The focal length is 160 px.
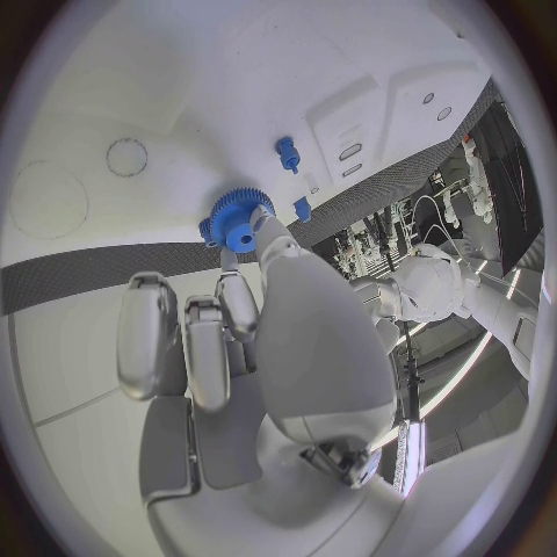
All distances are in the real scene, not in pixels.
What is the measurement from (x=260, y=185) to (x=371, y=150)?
0.126 metres

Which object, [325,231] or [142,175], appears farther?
[325,231]

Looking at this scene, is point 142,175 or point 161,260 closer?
point 142,175

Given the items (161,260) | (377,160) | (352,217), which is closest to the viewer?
(377,160)

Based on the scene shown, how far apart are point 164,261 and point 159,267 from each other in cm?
2.0

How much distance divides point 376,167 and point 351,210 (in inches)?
7.81

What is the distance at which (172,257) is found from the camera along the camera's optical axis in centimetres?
20.0

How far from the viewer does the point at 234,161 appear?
0.100 metres

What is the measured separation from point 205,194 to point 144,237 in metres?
0.074

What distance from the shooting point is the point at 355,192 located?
0.253m

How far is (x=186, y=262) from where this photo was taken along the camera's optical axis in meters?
0.248

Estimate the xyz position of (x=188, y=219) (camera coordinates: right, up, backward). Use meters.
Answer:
(-0.082, 0.046, -0.137)

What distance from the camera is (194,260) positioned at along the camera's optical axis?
0.254m

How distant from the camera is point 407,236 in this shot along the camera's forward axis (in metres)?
3.139

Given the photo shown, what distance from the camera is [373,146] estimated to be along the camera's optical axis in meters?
0.123

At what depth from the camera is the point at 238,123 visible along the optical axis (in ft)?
0.238

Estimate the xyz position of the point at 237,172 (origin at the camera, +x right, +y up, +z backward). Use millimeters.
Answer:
(-28, 67, -111)

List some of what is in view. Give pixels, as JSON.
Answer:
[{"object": "gear", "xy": [237, 216]}]
